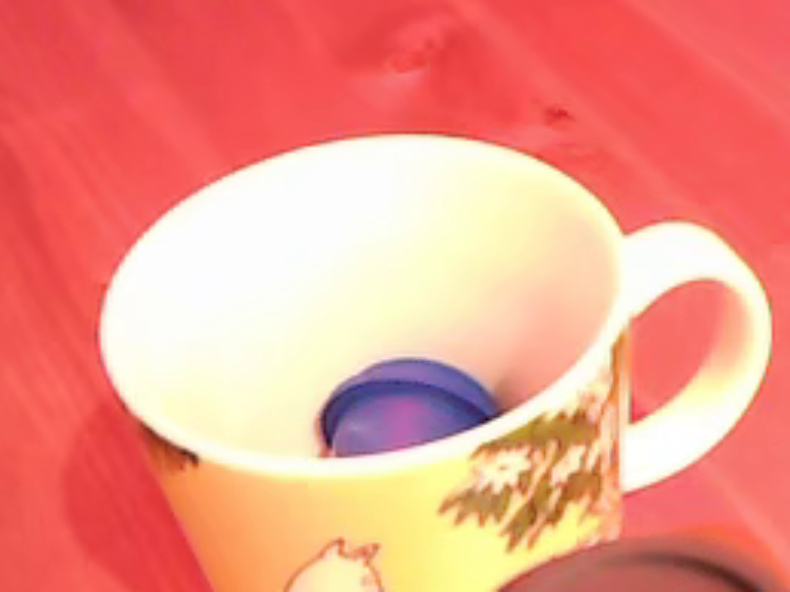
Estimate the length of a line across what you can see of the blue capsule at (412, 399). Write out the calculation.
Real span ≈ 3.1 cm
Endpoints: (317, 424), (480, 383)
Span in the image = √((480 - 317)² + (424 - 383)²) = 168 px
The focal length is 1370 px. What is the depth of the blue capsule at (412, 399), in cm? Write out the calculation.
Depth = focal length × real span / span in the image = 1370 × 3.1 / 168 = 25.3 cm
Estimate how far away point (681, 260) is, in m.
0.234
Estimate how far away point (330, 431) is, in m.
0.257
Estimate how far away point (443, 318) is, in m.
0.259
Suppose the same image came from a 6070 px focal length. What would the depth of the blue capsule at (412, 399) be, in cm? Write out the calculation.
Depth = focal length × real span / span in the image = 6070 × 3.1 / 168 = 112.0 cm
